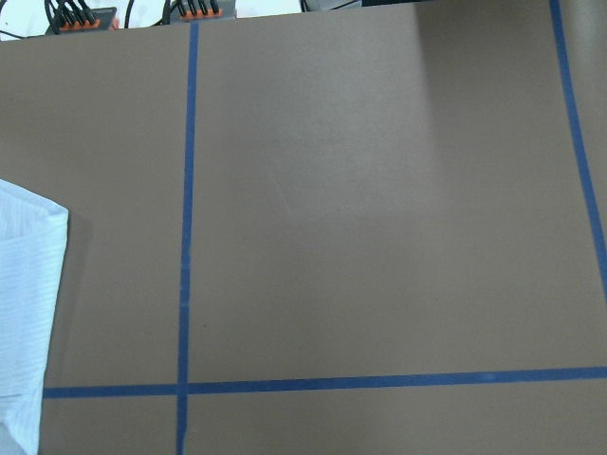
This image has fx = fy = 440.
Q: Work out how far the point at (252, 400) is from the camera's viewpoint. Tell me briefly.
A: Somewhere near 40.4 cm.
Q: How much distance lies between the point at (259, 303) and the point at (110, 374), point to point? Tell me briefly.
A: Close to 15.8 cm.
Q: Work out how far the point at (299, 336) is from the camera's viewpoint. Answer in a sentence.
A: The point at (299, 336) sits about 41.5 cm away.
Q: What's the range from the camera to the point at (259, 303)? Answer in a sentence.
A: The camera is 42.5 cm from the point at (259, 303).
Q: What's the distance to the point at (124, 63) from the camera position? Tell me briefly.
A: Somewhere near 50.3 cm.
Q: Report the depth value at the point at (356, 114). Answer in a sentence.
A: Its depth is about 46.5 cm.
